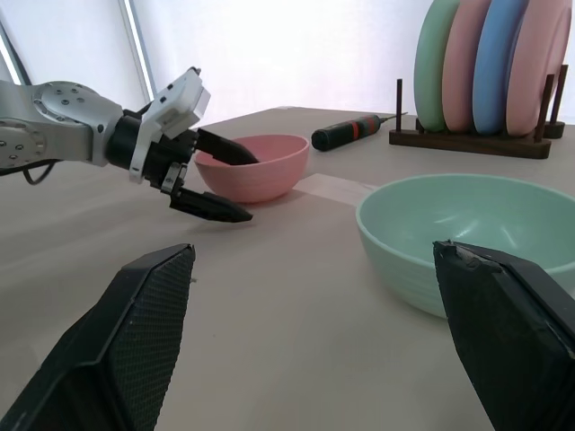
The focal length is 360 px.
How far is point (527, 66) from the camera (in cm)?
38.5
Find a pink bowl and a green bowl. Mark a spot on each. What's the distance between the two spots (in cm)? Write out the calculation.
Pink bowl: at (272, 183), depth ≈ 36.4 cm
Green bowl: at (442, 204), depth ≈ 26.9 cm
Offset in the image plane ≈ 13.4 cm
Depth offset = 36.4 − 26.9 = 9.5 cm
Straight-line distance = √(offset in the image plane² + depth offset²) = √(13.4² + 9.5²) = 16.4 cm
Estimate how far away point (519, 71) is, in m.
0.390
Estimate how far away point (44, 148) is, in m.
0.284
